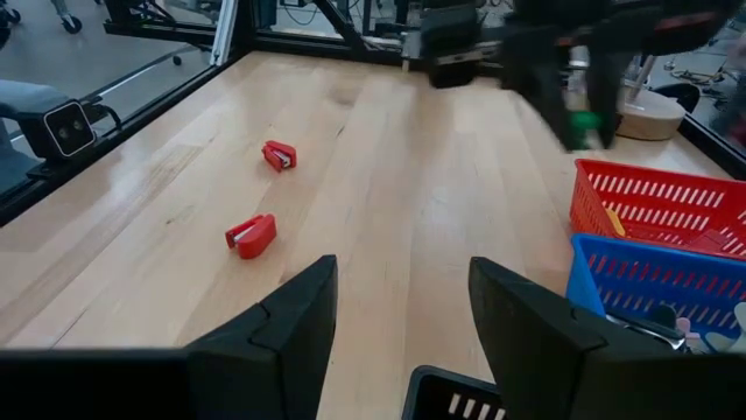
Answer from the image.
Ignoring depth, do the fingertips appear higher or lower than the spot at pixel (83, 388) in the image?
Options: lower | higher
higher
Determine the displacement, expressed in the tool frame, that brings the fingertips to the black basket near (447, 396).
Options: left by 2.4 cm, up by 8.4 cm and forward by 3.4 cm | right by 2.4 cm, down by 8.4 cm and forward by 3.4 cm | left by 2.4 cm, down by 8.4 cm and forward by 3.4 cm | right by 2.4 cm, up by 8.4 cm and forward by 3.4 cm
right by 2.4 cm, down by 8.4 cm and forward by 3.4 cm
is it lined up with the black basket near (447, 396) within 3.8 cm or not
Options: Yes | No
No
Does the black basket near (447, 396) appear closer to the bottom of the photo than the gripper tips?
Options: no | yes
yes
